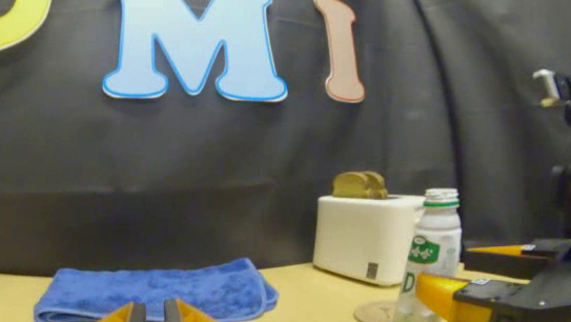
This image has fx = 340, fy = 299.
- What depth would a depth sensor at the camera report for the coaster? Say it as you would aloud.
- forty-five centimetres
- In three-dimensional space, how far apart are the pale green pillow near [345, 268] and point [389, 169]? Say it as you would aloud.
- not in view
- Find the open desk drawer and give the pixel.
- not in the image
